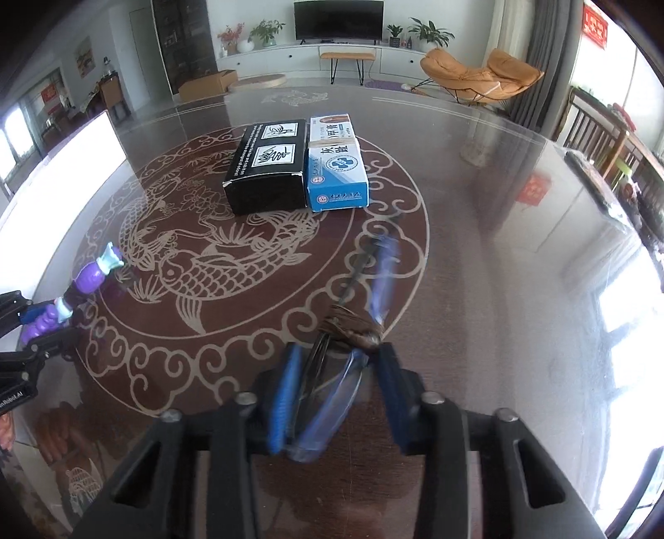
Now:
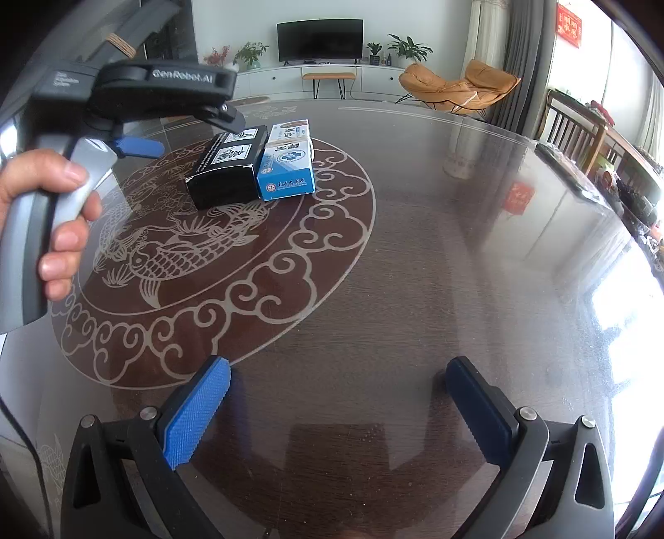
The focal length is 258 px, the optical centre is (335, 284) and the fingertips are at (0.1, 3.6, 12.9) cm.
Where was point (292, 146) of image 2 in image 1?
[340, 150]
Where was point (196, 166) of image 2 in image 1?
[232, 166]
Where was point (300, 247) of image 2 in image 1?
[358, 271]
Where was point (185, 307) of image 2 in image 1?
[236, 335]
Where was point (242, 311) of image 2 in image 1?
[302, 344]
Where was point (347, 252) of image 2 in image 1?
[407, 279]
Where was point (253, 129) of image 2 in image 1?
[292, 124]
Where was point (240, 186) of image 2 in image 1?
[284, 192]
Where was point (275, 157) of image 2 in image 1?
[323, 162]
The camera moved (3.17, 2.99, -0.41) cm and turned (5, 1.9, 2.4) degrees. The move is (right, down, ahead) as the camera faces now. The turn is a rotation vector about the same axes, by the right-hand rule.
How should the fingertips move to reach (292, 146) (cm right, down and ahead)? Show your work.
In image 1: (340, 150)
Lens distortion: too large to triangulate
Estimated depth ≈ 20.3 cm
Right of the camera ≈ -3.8 cm
Down from the camera ≈ -12.2 cm
From the fingertips = (right, down, depth) - fingertips = (-3.8, -12.2, 20.3) - (0.1, 3.6, 12.9) = (-3.9, -15.8, 7.4) cm
Is that point where the fingertips would close? no
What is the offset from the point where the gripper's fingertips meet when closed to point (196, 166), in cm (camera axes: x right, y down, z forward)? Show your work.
In image 1: (232, 166)
Lens distortion: too large to triangulate
Estimated depth ≈ 17.9 cm
Right of the camera ≈ -11.8 cm
Down from the camera ≈ -10.1 cm
From the fingertips = (right, down, depth) - fingertips = (-11.8, -10.1, 17.9) - (0.1, 3.6, 12.9) = (-11.9, -13.7, 5.0) cm
Is that point where the fingertips would close? no
